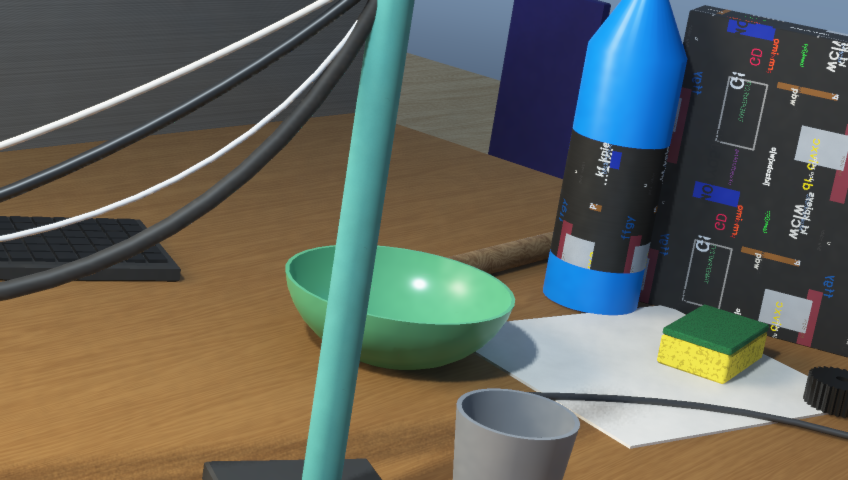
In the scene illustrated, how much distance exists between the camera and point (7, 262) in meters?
1.341

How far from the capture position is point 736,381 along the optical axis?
4.504 ft

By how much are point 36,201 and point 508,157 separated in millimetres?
2926

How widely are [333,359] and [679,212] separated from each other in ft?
2.045

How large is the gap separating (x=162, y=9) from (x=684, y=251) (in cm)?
65.6

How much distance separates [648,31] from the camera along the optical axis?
4.675 ft

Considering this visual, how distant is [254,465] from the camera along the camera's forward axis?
1.047 meters

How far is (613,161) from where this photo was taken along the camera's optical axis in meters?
1.446

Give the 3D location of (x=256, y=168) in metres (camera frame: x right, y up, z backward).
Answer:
(-0.093, 0.039, -0.918)

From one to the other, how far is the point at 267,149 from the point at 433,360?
38.0cm

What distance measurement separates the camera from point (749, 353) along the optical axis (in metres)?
1.398

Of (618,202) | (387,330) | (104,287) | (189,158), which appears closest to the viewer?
(387,330)

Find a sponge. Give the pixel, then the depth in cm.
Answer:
(712, 343), 135.7 cm

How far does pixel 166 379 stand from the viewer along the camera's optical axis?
3.926 ft

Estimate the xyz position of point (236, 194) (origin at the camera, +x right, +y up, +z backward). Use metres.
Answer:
(-0.190, 0.046, -1.684)

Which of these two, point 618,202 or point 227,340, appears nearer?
point 227,340

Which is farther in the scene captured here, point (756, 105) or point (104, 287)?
point (756, 105)

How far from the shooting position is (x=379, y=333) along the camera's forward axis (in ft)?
4.027
